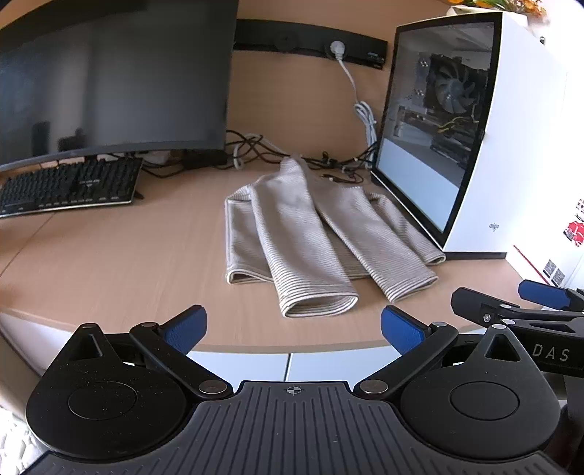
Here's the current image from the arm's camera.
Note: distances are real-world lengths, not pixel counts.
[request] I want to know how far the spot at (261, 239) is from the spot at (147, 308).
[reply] About 0.18 m, straight-line.
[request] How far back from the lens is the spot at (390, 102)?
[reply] 0.57 m or so.
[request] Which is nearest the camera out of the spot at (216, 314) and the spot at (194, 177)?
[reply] That's the spot at (216, 314).
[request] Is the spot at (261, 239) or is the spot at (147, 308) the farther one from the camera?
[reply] The spot at (261, 239), by depth.
